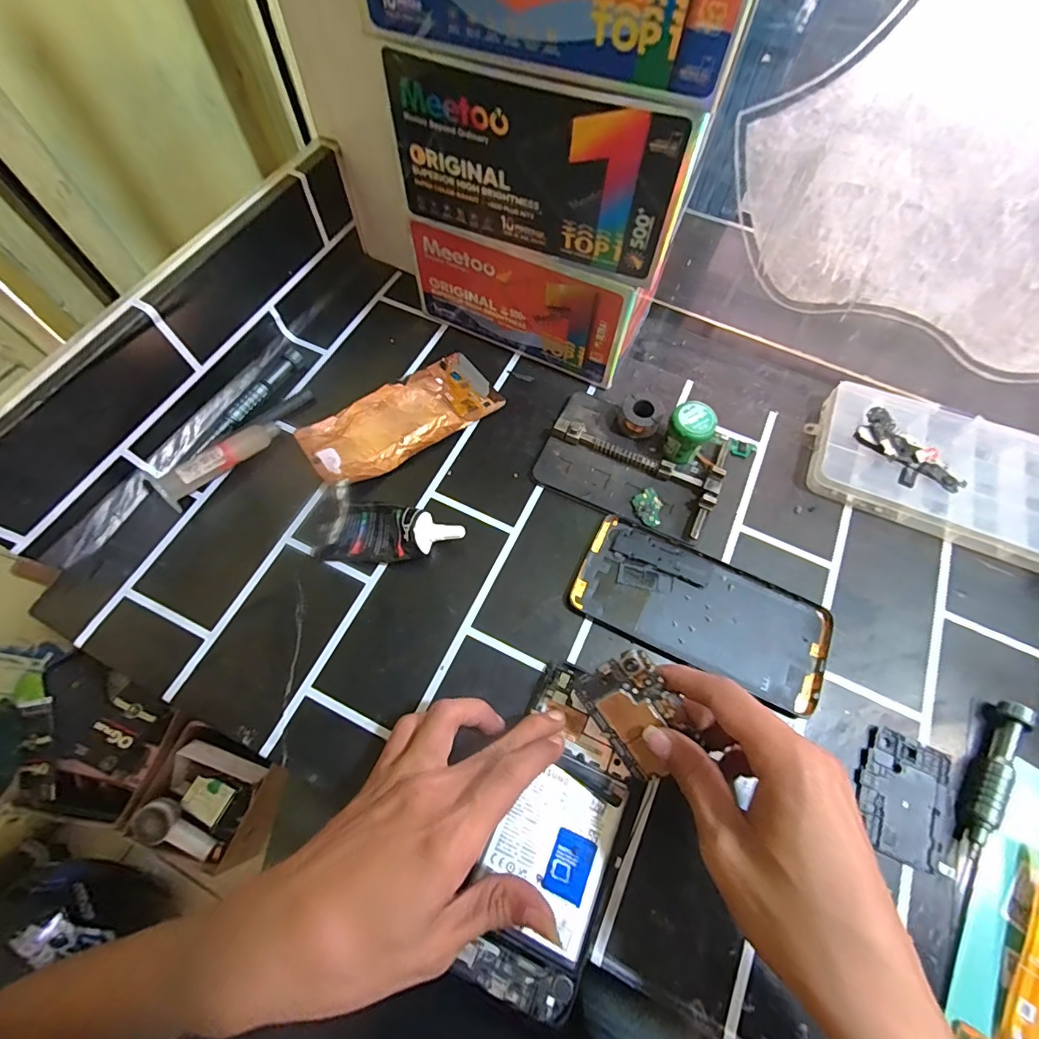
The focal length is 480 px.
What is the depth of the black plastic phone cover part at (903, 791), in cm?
27.6
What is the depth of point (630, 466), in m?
0.34
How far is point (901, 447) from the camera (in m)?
0.34
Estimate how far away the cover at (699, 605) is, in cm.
31.7
